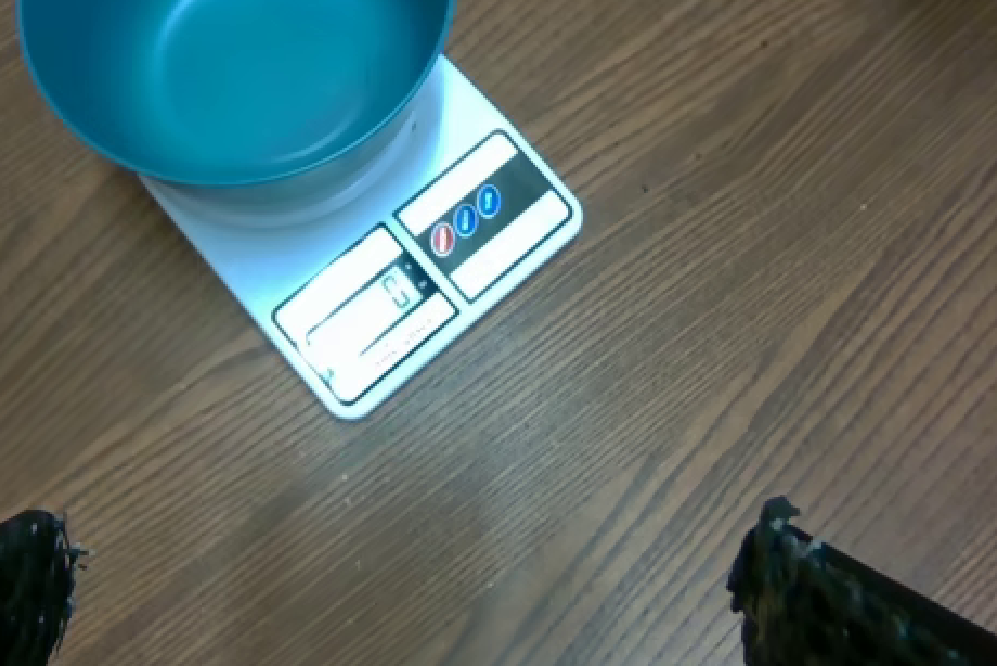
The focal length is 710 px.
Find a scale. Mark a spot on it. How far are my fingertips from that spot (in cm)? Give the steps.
Where the fingertips would meet: pixel (405, 552), depth ≈ 9.5 cm
Scale: pixel (369, 254), depth ≈ 32.8 cm
Ahead = object depth − fingertip depth = 32.8 − 9.5 = 23.3 cm
Right of the fingertips ≈ -1.9 cm
Down from the fingertips ≈ -5.6 cm
Straight-line distance = √(ahead² + right² + down²) = √(23.3² + (-1.9)² + (-5.6)²) = 24.0 cm
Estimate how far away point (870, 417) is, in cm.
32.9
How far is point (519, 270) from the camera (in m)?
0.33
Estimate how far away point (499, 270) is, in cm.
33.1
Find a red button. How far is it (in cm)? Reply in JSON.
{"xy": [441, 237], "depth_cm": 33.1}
